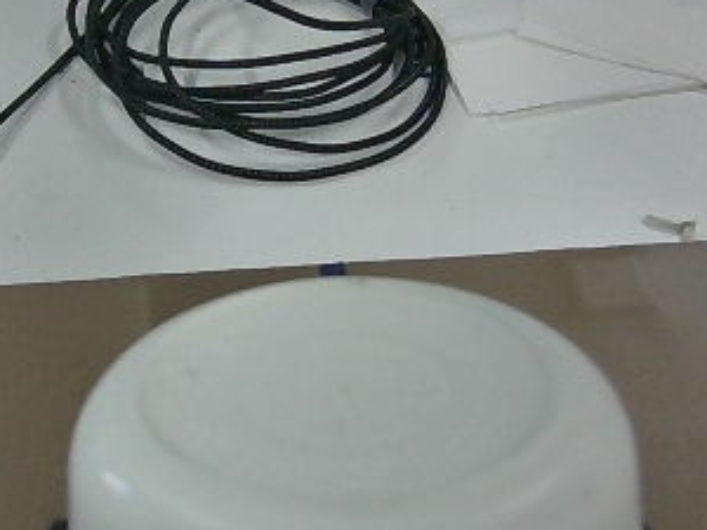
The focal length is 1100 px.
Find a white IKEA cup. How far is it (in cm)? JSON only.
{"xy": [354, 491], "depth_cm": 10.0}
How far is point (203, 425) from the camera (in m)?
0.11
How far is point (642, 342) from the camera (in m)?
0.41
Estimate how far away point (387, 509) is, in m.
0.10
